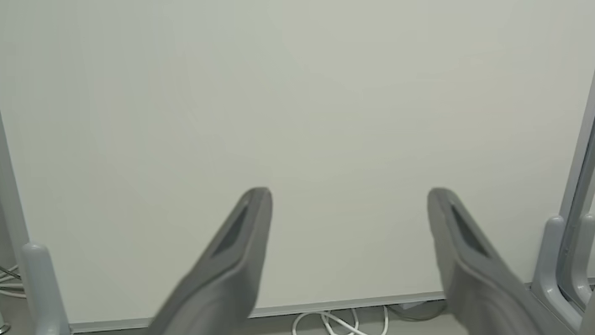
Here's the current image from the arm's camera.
Looking at this photo, what's the depth of the surface at (516, 113)? Measure in mm. A rough figure will do. Return JSON.
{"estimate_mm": 685}
Who's closer to the camera, the surface at (331, 257) or the surface at (115, 25)? Return JSON.
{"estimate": "surface at (115, 25)"}
Of the surface at (106, 30) and the surface at (243, 274), is the latter farther from the camera? Return JSON.
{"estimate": false}
What depth would a depth sensor at the camera report for the surface at (421, 53)? Measure in mm. A rough figure will do. Return JSON.
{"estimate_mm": 641}
Has the surface at (98, 37) got more than 200 millimeters of space between it and the camera? Return JSON.
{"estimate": true}
